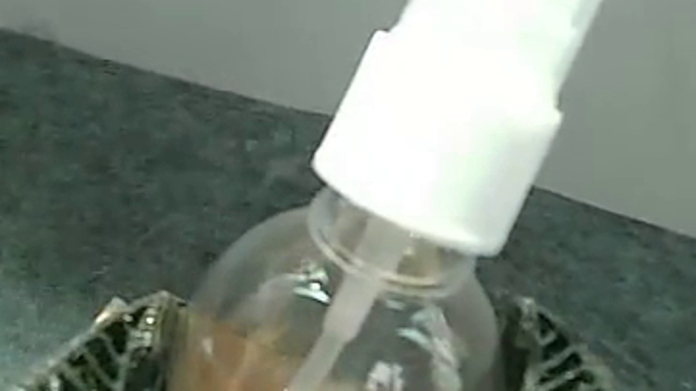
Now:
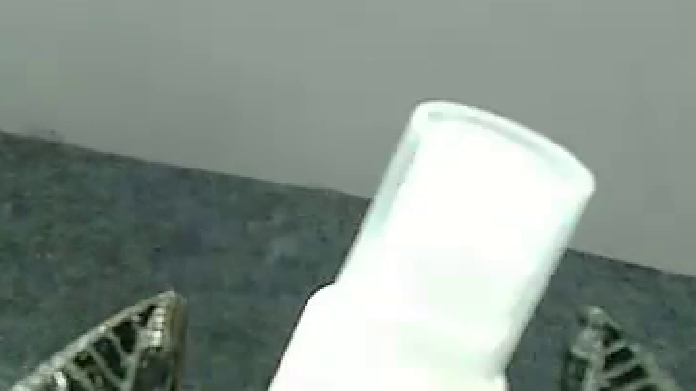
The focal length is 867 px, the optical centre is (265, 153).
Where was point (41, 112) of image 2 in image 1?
[33, 8]
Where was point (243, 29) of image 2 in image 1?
out of view
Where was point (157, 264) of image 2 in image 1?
[147, 176]
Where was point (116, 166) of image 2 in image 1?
[109, 72]
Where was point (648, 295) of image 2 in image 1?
[652, 253]
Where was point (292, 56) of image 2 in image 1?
out of view
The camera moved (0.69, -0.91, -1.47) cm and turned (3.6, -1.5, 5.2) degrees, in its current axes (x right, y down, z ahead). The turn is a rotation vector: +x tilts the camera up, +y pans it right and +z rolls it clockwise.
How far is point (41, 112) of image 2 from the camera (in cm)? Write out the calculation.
In image 1: (33, 8)
Lens distortion: small
With the camera's turn undone = (33, 8) rotated by (-3.6, 1.5, -5.2) degrees = (49, 84)
Disparity in y = 84 - 112 = -28 px
Pixels from centre = 84 - 153 = -69 px
Depth = (focal length · move down - pixels from centre · move ahead) / disparity = (867 · (-0.91) - (-69) · (-1.47)) / (-28) = (-788.97 - 101.43) / (-28) = -890.4 / (-28) = 31.8 cm
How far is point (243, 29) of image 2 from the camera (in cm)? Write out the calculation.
In image 1: out of view, so can't triangulate
Depth ≈ 27.2 cm
